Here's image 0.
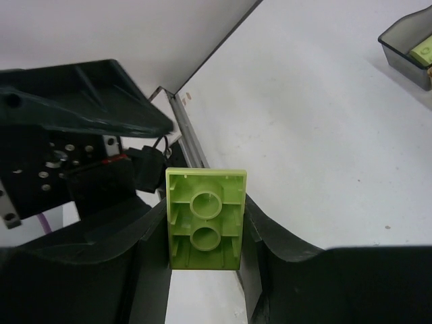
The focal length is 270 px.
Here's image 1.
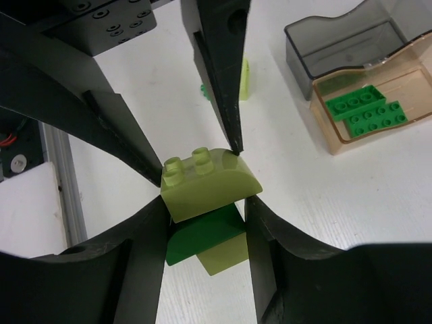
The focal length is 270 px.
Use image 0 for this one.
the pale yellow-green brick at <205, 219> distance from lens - 4 inches
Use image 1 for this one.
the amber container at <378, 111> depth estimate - 13 inches
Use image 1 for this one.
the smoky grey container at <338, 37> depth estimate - 14 inches
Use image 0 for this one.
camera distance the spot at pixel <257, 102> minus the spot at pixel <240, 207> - 17 inches
